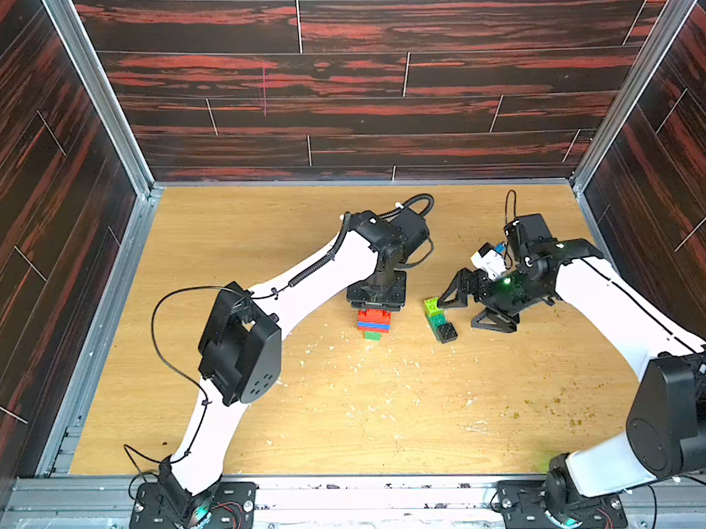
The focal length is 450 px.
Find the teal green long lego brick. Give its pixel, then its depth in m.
(434, 321), 0.951 m
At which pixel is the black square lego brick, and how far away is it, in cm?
(447, 332), 91.3 cm
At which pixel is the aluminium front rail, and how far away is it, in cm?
(44, 515), 74.2 cm
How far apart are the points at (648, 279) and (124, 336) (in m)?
1.133
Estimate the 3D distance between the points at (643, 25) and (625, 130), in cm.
24.6
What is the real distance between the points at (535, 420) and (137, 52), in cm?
108.7
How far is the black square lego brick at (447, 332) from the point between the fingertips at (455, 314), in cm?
8.8
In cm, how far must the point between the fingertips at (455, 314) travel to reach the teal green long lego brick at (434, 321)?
11.7
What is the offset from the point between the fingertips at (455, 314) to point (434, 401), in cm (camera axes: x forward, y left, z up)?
2.4, 3.4, -17.0
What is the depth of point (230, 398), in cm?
54.1
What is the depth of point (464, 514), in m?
0.754
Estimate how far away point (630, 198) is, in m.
1.045
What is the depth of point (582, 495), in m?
0.632
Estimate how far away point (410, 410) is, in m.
0.856
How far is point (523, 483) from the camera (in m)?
0.766
